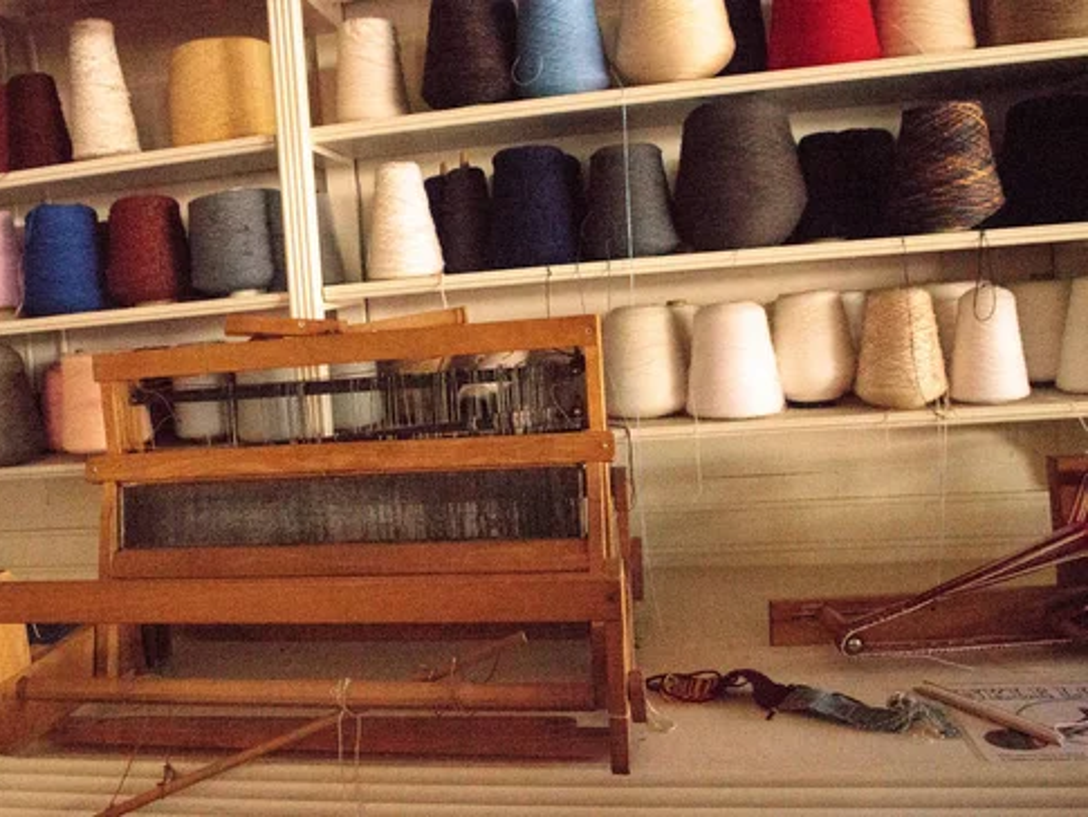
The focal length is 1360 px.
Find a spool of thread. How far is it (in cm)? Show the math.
Position in the image: (739, 176)
Edges: (734, 248), (743, 99)
Apparent size = sqrt((743 - 734)**2 + (248 - 99)**2) = 149 px
Real size ~ 19.1 cm
Depth = focal length * real size / apparent size = 1360 * 19.1 / 149 = 174.3 cm
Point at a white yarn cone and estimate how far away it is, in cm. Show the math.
Position in the image: (99, 93)
Edges: (88, 21), (106, 155)
Apparent size = sqrt((106 - 88)**2 + (155 - 21)**2) = 135 px
Real size ~ 19.6 cm
Depth = focal length * real size / apparent size = 1360 * 19.6 / 135 = 197.5 cm
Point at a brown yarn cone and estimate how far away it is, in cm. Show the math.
Position in the image: (900, 351)
Edges: (900, 290), (900, 407)
Apparent size = 407 - 290 = 117 px
Real size ~ 14.9 cm
Depth = focal length * real size / apparent size = 1360 * 14.9 / 117 = 173.2 cm
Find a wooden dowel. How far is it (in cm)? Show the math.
Position in the image: (990, 712)
Edges: (916, 687), (1062, 741)
Apparent size = sqrt((1062 - 916)**2 + (741 - 687)**2) = 156 px
Real size ~ 16.4 cm
Depth = focal length * real size / apparent size = 1360 * 16.4 / 156 = 143.0 cm
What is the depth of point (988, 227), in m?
1.76
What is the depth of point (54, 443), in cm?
209.2
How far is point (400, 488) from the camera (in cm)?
156.1
